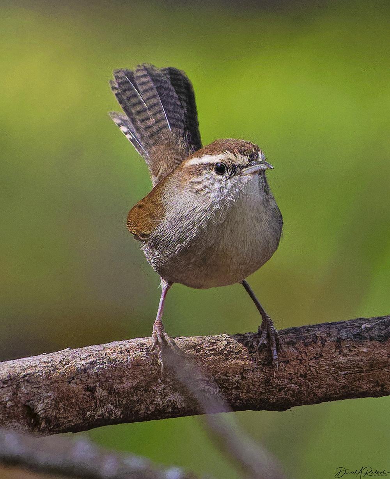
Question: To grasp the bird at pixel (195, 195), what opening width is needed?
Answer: Approximately 5.5 cm

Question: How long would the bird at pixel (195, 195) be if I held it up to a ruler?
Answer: Approximately 11.8 cm

